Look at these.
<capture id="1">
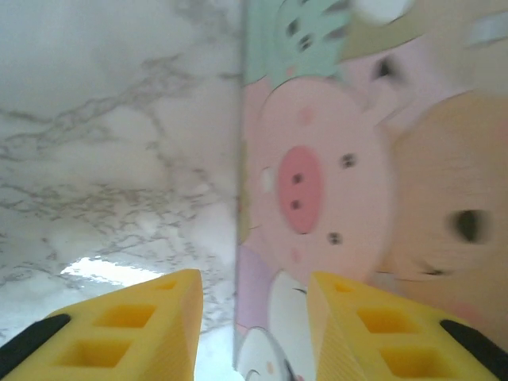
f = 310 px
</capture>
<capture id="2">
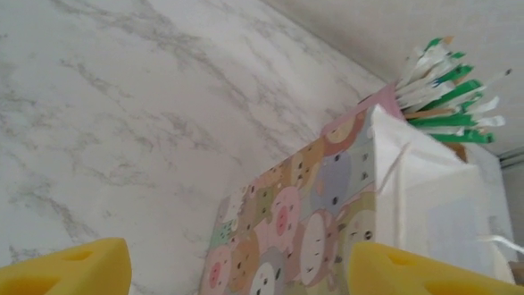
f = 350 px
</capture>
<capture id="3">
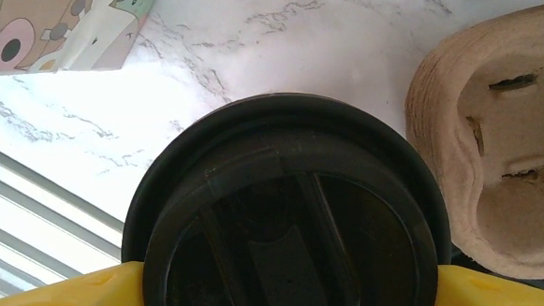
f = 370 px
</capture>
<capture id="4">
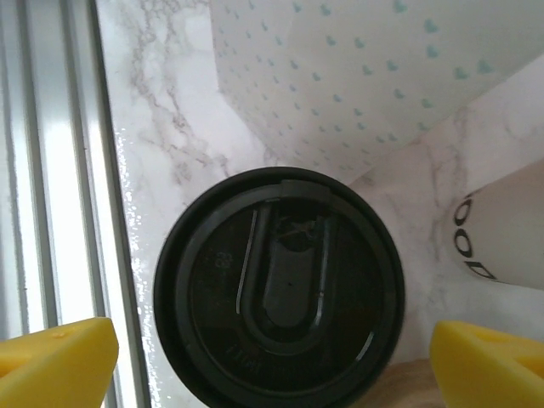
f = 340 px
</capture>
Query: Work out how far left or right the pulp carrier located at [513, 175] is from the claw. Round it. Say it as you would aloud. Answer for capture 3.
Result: right by eleven centimetres
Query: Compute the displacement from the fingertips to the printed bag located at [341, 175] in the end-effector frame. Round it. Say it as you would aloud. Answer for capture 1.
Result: right by two centimetres; up by three centimetres; forward by one centimetre
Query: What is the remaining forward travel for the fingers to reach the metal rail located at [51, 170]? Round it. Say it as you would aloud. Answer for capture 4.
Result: fourteen centimetres
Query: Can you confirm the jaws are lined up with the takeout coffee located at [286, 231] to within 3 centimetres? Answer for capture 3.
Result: yes
